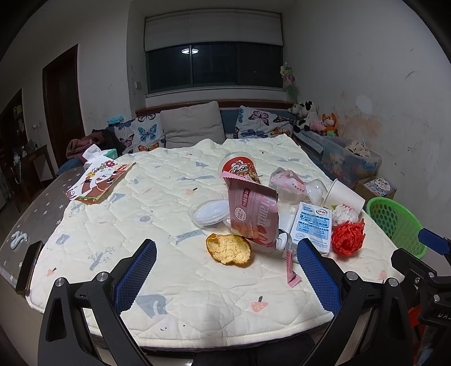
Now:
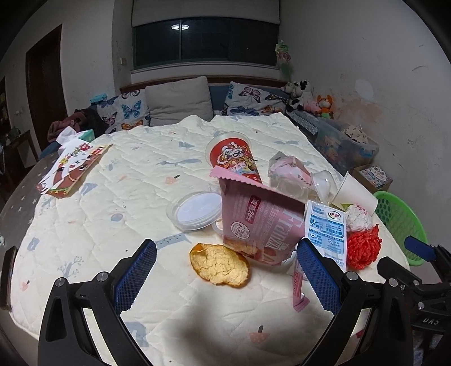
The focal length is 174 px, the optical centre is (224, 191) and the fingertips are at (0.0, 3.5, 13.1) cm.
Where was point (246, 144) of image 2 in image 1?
[251, 161]
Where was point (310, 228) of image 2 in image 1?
[299, 221]
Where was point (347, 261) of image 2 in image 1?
[331, 245]
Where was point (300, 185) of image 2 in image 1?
[295, 191]
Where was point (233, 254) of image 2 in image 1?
[239, 241]
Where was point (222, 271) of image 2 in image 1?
[231, 255]
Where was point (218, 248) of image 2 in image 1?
[228, 237]
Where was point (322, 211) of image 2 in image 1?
[311, 209]
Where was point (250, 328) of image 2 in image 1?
[251, 298]
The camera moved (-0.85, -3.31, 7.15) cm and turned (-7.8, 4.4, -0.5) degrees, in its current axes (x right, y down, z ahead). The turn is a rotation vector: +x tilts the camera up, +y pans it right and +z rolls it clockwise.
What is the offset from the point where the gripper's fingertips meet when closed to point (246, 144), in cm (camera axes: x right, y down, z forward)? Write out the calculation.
Match in image 1: (251, 161)
Lens distortion: small
Without the rotation = (251, 161) rotated by (7.8, -4.4, 0.5) degrees = (238, 136)
Parallax in x = 238 − 246 = -8 px, too small to triangulate
Estimated depth ≈ 30.0 cm
Right of the camera ≈ 3.9 cm
Down from the camera ≈ -8.5 cm
Offset = (right, down, depth) − fingertips = (3.9, -8.5, 30.0) − (0.0, 3.5, 13.1) = (3.9, -12.0, 16.9) cm
Between the fingers? no
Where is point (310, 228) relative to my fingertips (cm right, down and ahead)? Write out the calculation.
Match in image 1: (299, 221)
Lens distortion: significant, but it mostly cancels in the depth
Without the rotation = (299, 221) rotated by (7.8, -4.4, 0.5) degrees = (283, 197)
Parallax in y = 197 − 228 = -31 px
Pixels from centre = 197 − 191 = 6 px
Depth = (focal length × move down − pixels from centre × move ahead) ÷ parallax = (174 × (-3.31) − 6 × 7.15) ÷ (-31) = (-575.94 − 42.9) ÷ (-31) = -618.84 ÷ (-31) = 20.0 cm
Right of the camera ≈ 11.0 cm
Down from the camera ≈ 4.7 cm
Offset = (right, down, depth) − fingertips = (11.0, 4.7, 20.0) − (0.0, 3.5, 13.1) = (11.0, 1.2, 6.9) cm
Between the fingers? no
